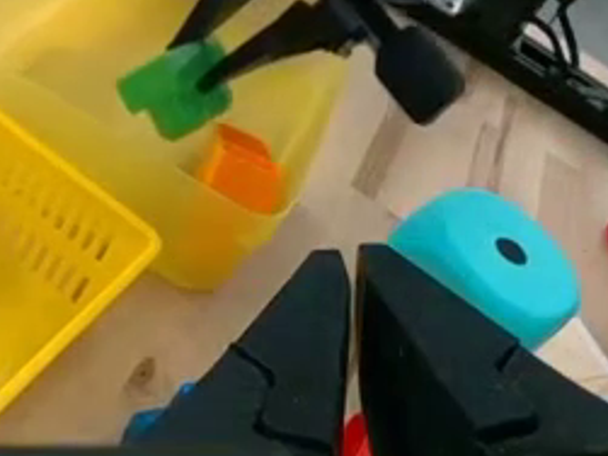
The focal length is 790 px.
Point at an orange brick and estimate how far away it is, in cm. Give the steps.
Position in the image: (241, 171)
Opposite edges: (207, 153), (287, 186)
Apparent size = sqrt((287 - 207)^2 + (186 - 153)^2) = 87 px
True size ≈ 4.1 cm
Depth = focal length * true size / apparent size = 790 * 4.1 / 87 = 37.2 cm
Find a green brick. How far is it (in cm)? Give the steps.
Position in the image: (180, 88)
Opposite edges: (162, 54), (198, 127)
Apparent size = sqrt((198 - 162)^2 + (127 - 54)^2) = 81 px
True size ≈ 4.0 cm
Depth = focal length * true size / apparent size = 790 * 4.0 / 81 = 39.0 cm
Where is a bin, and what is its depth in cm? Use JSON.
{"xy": [20, 3], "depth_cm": 43.6}
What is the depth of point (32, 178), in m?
0.319
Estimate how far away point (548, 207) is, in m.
0.586
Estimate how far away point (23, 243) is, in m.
0.333
